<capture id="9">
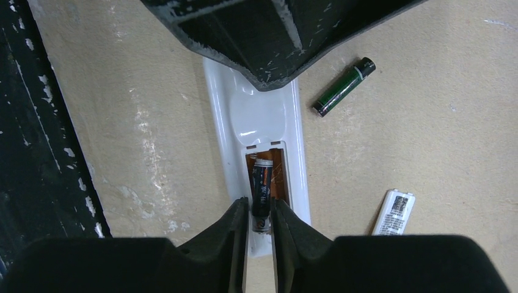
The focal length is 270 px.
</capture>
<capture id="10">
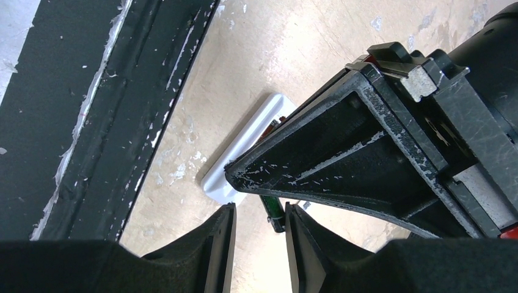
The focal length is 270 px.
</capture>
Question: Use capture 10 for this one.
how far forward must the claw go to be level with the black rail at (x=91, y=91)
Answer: Around 99mm to go.

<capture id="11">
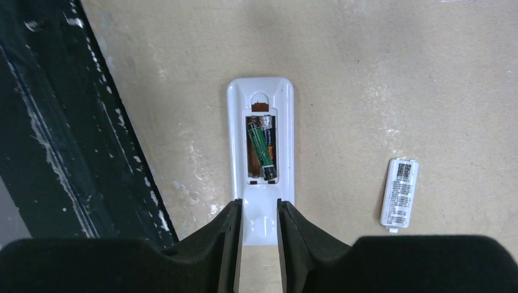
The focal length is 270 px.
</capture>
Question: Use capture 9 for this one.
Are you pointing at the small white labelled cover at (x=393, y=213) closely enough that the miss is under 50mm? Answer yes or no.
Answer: no

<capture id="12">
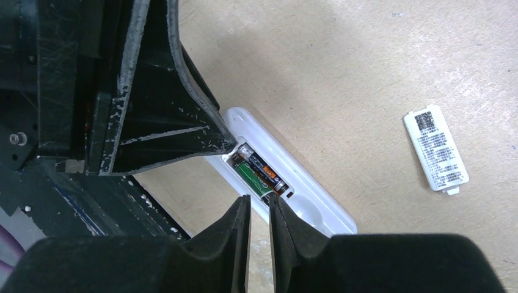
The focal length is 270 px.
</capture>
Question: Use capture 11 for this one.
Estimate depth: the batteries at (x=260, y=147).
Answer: The camera is 193mm from the batteries at (x=260, y=147).

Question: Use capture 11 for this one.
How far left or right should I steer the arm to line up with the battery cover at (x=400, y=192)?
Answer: About 114mm to the right.

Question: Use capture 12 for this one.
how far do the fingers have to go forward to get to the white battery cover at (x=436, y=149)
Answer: That'd be 40mm.

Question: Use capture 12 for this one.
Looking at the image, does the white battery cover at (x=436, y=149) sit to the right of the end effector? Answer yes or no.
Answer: yes

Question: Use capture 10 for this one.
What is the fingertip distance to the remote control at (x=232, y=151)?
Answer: 130mm away.

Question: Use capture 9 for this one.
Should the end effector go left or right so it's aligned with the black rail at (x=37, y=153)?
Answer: Hmm, left.

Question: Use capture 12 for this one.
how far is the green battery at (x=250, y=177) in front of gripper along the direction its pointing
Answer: Roughly 36mm ahead of the tips.

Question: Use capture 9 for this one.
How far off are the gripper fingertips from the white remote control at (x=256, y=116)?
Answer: 45mm in a straight line.

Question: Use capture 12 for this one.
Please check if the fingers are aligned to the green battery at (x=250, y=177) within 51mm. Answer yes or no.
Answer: yes

